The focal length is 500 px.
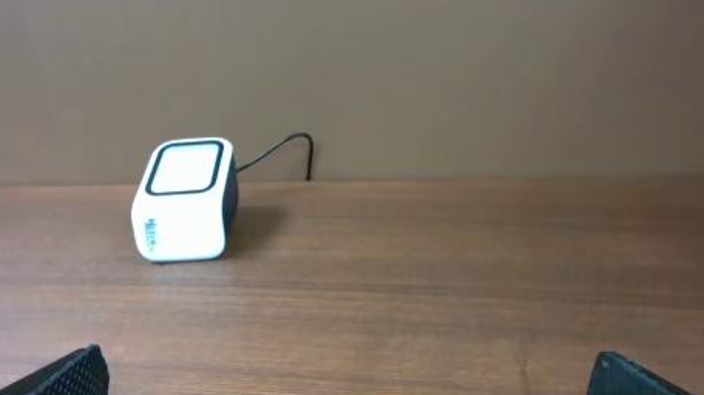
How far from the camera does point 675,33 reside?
0.520m

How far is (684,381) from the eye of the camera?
0.320 metres

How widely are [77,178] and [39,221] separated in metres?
0.108

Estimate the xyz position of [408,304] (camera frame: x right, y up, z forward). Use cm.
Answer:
(4.6, -8.7, 40.8)

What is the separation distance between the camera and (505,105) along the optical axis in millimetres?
575

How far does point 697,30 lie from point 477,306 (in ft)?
1.264

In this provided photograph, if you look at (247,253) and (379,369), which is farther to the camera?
(247,253)

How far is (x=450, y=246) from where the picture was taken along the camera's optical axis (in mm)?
485

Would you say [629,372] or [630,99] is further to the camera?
[630,99]

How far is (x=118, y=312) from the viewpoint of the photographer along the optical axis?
424mm

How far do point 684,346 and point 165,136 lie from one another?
58.4 centimetres

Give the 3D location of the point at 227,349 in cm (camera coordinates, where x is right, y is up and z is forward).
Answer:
(-9.3, -11.4, 37.5)

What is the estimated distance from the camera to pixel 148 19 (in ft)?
1.885

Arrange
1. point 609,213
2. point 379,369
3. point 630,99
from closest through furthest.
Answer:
1. point 379,369
2. point 609,213
3. point 630,99

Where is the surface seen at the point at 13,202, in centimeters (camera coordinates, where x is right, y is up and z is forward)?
(-44.7, -0.7, 65.2)

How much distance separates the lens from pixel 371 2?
53.9 cm

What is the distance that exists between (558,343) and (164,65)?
1.692ft

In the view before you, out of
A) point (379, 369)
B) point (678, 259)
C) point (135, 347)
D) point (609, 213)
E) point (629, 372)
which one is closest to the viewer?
point (629, 372)

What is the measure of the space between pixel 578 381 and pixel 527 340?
4.6 cm

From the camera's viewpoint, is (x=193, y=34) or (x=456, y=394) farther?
(x=193, y=34)

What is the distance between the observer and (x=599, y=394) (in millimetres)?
91

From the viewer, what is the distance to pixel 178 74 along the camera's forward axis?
1.973 feet
